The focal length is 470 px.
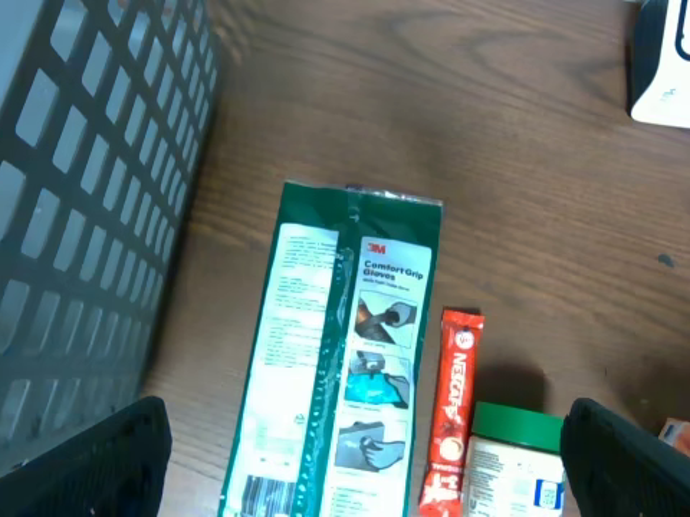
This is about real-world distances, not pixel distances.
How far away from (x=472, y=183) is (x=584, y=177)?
4.19 inches

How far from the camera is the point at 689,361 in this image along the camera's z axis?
38.0 cm

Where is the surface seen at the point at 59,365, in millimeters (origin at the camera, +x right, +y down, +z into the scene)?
(-129, 49, 215)

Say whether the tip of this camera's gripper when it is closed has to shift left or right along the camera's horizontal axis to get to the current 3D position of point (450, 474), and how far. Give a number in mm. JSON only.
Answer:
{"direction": "right", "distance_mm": 77}

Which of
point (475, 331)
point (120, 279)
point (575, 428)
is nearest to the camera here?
point (575, 428)

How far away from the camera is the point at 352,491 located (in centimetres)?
33.7

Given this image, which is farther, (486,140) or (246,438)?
(486,140)

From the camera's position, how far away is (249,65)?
44.2 cm

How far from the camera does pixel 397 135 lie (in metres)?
0.426

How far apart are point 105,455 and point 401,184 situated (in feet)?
1.188

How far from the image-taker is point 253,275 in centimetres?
39.1

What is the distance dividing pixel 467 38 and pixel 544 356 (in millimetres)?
313

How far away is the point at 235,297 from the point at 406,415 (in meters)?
0.165

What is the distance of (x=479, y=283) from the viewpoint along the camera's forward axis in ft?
1.290

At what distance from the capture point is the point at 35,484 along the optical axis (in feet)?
0.209

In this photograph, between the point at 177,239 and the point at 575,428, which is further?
the point at 177,239

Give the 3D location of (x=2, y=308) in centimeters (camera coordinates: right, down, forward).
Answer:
(-12.0, 1.7, 16.7)

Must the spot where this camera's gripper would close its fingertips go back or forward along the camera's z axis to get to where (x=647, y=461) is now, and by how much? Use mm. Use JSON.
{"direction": "back", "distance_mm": 29}

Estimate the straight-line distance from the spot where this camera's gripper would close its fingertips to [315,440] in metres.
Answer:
0.271

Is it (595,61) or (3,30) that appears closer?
(3,30)

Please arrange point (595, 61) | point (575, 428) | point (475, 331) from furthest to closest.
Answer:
point (595, 61)
point (475, 331)
point (575, 428)

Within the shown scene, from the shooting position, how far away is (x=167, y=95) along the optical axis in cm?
28.1

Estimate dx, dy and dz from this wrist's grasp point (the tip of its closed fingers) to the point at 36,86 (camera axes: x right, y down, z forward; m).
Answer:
(-0.107, -0.092, 0.066)

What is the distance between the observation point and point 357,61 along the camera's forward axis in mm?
446

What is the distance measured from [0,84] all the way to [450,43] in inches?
15.91

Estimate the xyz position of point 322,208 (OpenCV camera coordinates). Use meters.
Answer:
(-0.019, -0.042, 0.401)

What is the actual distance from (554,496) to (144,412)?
29.3 centimetres
